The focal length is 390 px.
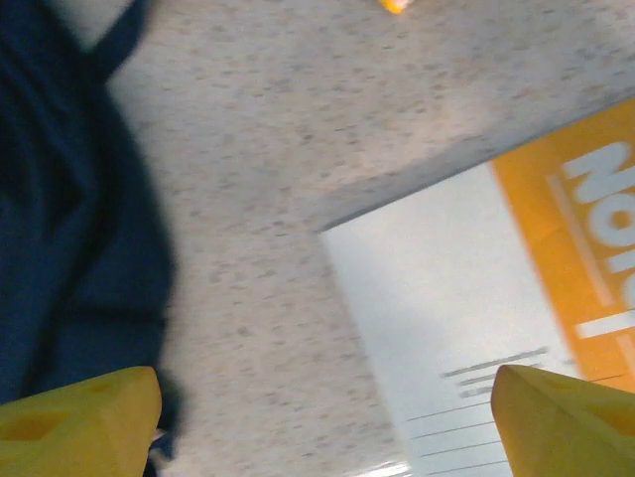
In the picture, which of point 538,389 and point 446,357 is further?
point 446,357

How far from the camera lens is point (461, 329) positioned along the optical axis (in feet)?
0.525

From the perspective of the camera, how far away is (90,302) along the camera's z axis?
0.195m

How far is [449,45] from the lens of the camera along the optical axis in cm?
15.8

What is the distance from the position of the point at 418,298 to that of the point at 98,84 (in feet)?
0.700

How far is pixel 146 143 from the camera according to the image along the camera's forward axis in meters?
0.219

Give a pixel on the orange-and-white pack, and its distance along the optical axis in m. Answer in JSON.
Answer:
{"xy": [466, 318], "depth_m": 0.159}

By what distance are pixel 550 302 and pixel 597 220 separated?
35mm

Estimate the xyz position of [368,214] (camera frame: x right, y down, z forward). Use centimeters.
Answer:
(2.2, -1.3, 17.3)

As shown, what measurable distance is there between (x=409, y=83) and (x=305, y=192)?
66 mm

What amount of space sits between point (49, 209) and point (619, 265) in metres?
0.247

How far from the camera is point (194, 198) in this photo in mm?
208

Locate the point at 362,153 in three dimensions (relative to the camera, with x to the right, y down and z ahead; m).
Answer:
(0.019, -0.040, 0.173)

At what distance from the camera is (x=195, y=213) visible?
0.208 m

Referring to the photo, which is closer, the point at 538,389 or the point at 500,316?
the point at 538,389

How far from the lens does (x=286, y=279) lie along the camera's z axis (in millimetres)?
190

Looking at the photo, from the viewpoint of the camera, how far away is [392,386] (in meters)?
0.171

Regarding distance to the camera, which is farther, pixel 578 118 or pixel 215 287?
pixel 215 287
